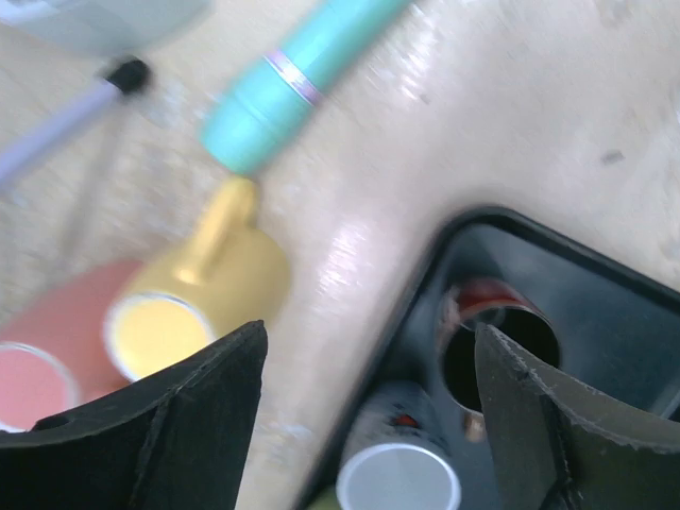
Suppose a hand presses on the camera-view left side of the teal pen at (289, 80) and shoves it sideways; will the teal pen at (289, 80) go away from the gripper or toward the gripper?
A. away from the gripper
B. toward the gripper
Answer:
B
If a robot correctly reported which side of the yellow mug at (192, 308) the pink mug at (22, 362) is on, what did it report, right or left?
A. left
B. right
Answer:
A
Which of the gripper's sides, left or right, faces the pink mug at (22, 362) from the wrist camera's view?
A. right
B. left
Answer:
B
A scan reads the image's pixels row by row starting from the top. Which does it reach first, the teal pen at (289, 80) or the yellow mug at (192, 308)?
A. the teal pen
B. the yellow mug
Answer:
A
